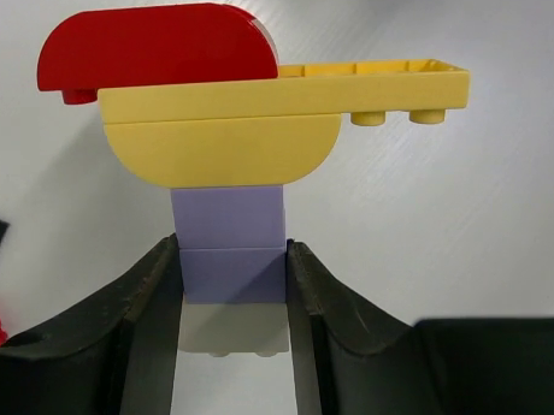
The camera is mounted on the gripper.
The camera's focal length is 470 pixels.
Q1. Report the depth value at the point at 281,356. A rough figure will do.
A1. Approximately 11 in.

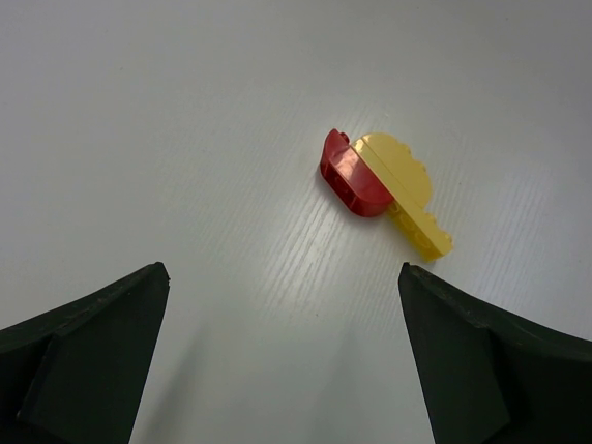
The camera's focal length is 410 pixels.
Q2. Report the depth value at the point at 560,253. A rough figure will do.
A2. Approximately 11 in.

